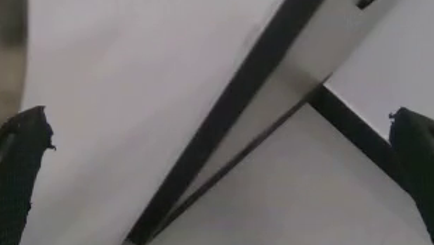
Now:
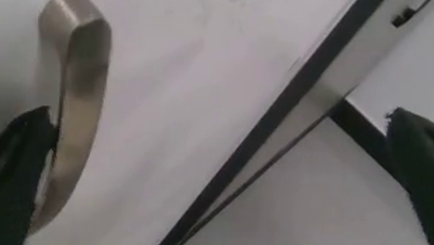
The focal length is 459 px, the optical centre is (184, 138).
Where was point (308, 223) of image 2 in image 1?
[286, 204]
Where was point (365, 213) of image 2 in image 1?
[342, 193]
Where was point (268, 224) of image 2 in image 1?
[247, 207]
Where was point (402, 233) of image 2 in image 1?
[379, 210]
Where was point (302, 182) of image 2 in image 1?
[279, 165]
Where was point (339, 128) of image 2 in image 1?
[315, 113]
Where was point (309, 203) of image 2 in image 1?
[286, 185]
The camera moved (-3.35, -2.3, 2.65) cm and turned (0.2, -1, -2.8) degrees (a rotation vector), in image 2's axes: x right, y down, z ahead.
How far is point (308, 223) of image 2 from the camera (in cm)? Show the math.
In image 1: (286, 204)
Lens distortion: small
Corrected for the turn = (286, 204) rotated by (-0.2, 1, 2.8) degrees = (291, 211)
Disparity in x = 291 - 308 = -17 px
Pixels from centre = 291 - 184 = 107 px
Depth = (focal length * move right - pixels from centre * move ahead) / disparity = (459 * (-3.35) - 107 * 2.65) / (-17) = (-1537.65 - 283.55) / (-17) = -1821.2 / (-17) = 107.1 cm
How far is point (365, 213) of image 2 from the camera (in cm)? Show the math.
In image 1: (342, 193)
Lens distortion: small
Corrected for the turn = (342, 193) rotated by (-0.2, 1, 2.8) degrees = (348, 203)
Disparity in x = 348 - 365 = -17 px
Pixels from centre = 348 - 184 = 164 px
Depth = (focal length * move right - pixels from centre * move ahead) / disparity = (459 * (-3.35) - 164 * 2.65) / (-17) = (-1537.65 - 434.6) / (-17) = -1972.25 / (-17) = 116.0 cm
